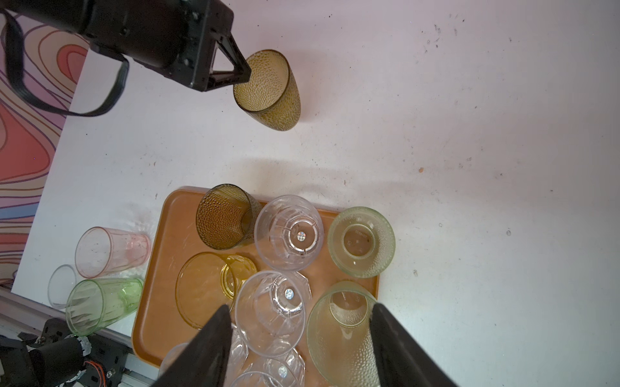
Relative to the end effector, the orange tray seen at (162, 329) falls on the left.
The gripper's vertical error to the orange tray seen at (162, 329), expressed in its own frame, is 10.6 in down.
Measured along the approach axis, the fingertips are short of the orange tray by 6.7 in.
